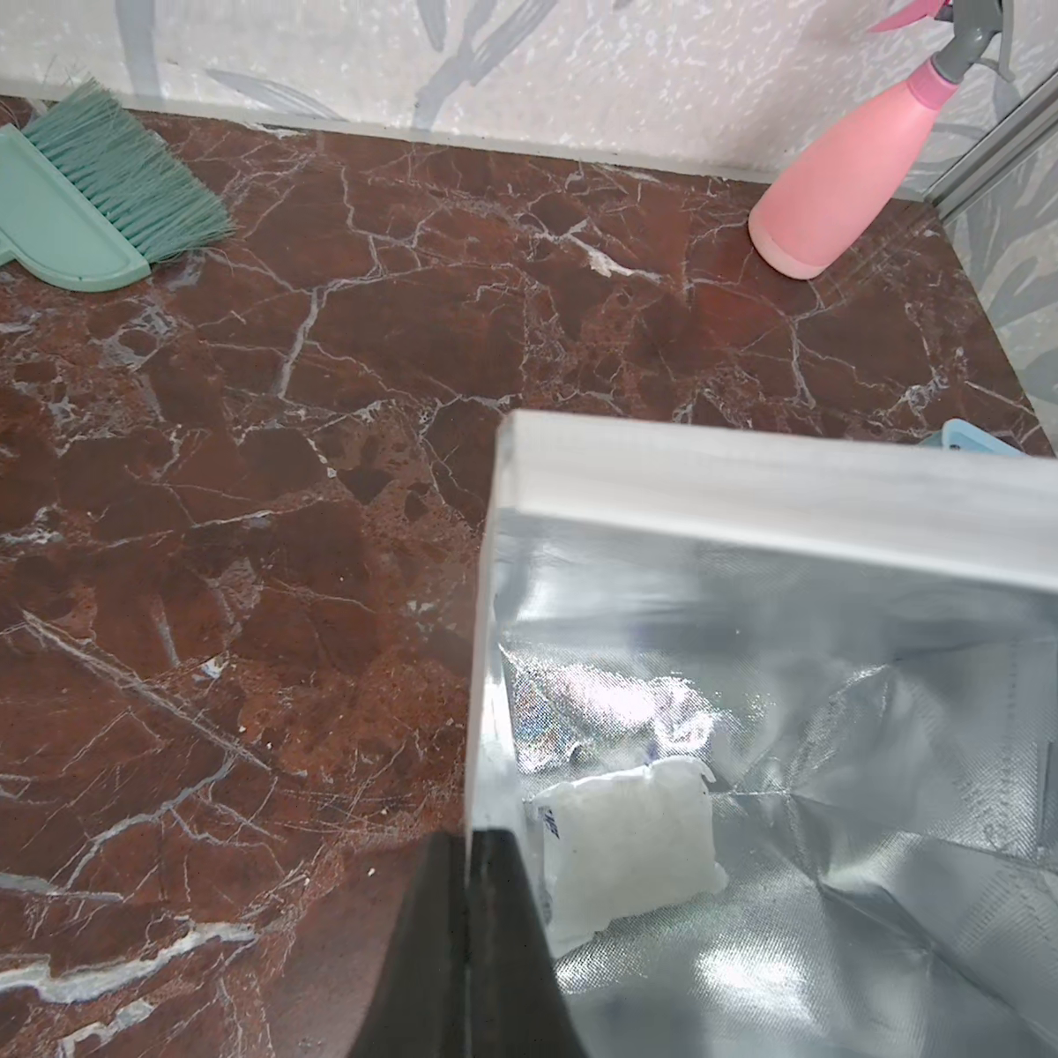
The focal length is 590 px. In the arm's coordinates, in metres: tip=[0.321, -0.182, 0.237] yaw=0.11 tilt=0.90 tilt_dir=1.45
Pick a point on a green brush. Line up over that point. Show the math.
Green brush: pixel (87, 204)
Going straight down, the gripper lands at: (345, 815)
Offset right in the image ≈ -0.181 m
Offset up in the image ≈ 0.318 m
Image right, in the arm's axes = (cos(yaw), sin(yaw)) = (cos(0.11), sin(0.11)) = (0.994, 0.110)
Image up, in the arm's axes = (-sin(yaw), cos(yaw)) = (-0.110, 0.994)
Move = offset right · image right + offset up · image up = -0.181 · (0.994, 0.110) + 0.318 · (-0.110, 0.994) = (-0.215, 0.296) m
Target = tip + move = (0.321, -0.182) + (-0.215, 0.296) = (0.106, 0.114) m
Distance to move = √((-0.215)² + 0.296²) = 0.366 m
Already lined up (within 0.02 m)? 0.366 ≥ 0.02, so no
